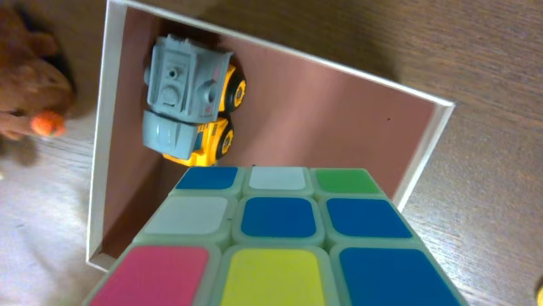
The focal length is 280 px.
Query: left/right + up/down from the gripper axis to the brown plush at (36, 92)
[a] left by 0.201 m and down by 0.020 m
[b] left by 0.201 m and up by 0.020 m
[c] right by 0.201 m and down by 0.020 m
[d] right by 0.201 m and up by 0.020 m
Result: b
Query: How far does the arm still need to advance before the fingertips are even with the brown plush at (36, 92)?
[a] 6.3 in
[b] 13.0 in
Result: a
